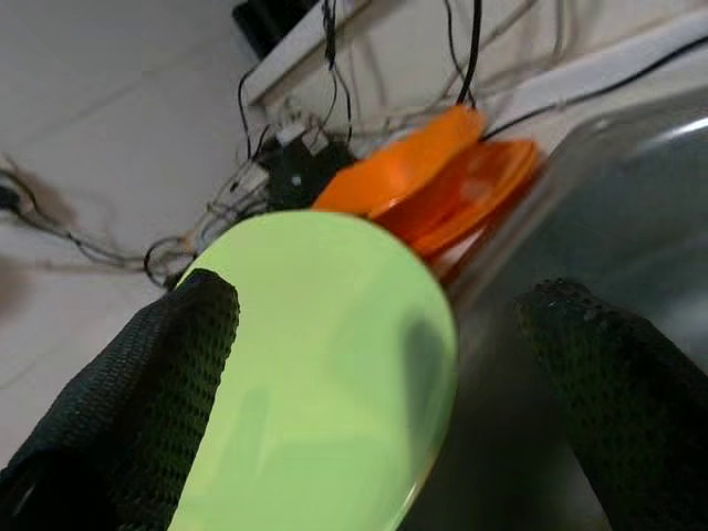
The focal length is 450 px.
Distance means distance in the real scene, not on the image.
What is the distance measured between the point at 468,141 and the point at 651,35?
20.1 centimetres

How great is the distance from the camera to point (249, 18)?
30.71 inches

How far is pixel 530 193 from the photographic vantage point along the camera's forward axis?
1.097 feet

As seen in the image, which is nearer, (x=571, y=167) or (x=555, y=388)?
(x=555, y=388)

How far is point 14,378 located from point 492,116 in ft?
2.570

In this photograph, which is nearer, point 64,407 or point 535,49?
point 64,407

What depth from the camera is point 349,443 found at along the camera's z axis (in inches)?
6.45

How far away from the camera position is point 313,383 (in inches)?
7.38

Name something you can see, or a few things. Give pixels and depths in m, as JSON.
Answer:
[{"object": "plate", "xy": [322, 377], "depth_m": 0.186}]

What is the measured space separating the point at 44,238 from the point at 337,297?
0.685 meters

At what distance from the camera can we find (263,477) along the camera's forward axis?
7.06 inches

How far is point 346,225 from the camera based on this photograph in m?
0.199

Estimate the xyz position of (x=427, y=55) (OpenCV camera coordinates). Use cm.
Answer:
(9.0, -24.7, 53.7)

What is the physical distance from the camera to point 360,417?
166 millimetres

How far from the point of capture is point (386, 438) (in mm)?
153

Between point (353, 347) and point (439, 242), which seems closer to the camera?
point (353, 347)

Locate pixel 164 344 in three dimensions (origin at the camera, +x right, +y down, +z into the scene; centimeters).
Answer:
(-3.0, 1.4, 6.9)

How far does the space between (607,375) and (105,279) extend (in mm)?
803
